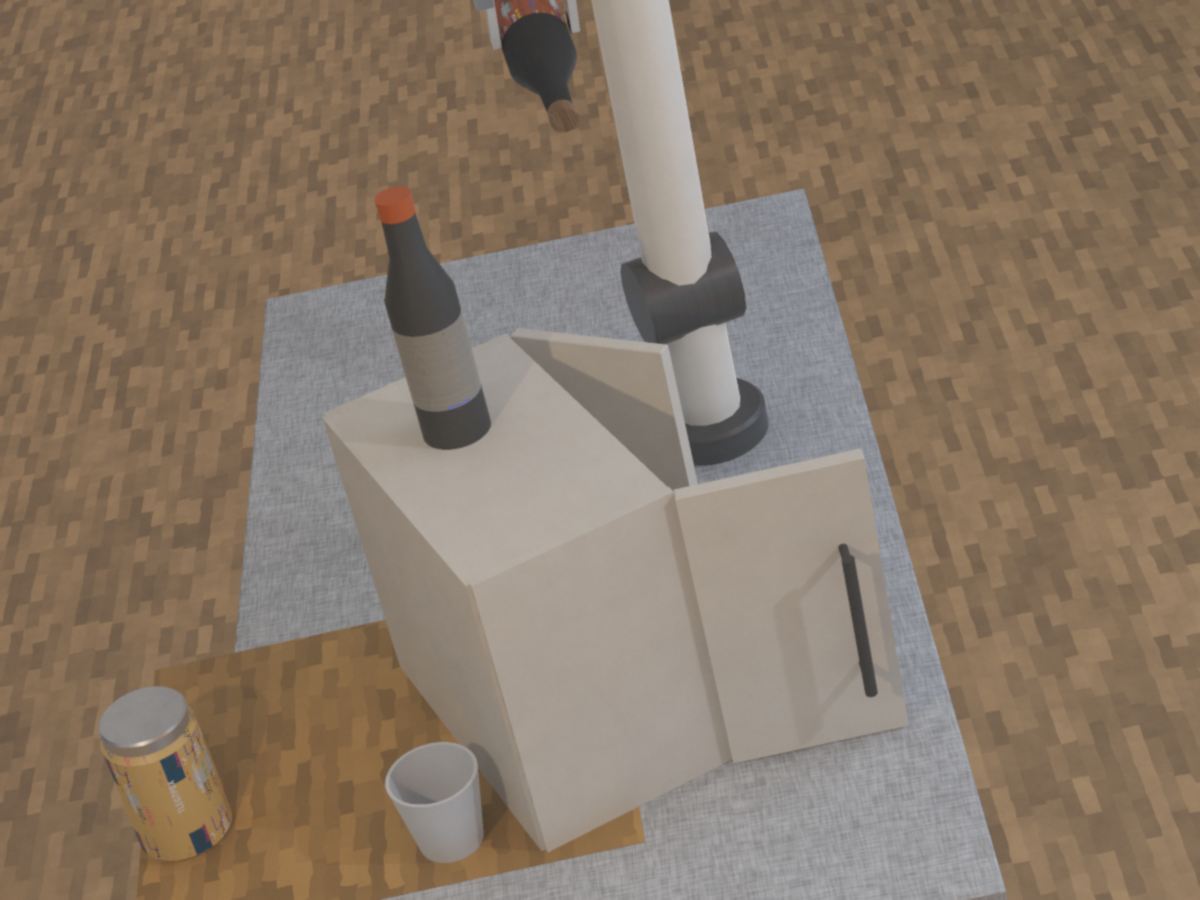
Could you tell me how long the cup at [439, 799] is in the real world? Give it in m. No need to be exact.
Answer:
0.1
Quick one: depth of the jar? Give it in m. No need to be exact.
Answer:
2.1
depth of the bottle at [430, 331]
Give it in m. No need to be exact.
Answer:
2.0
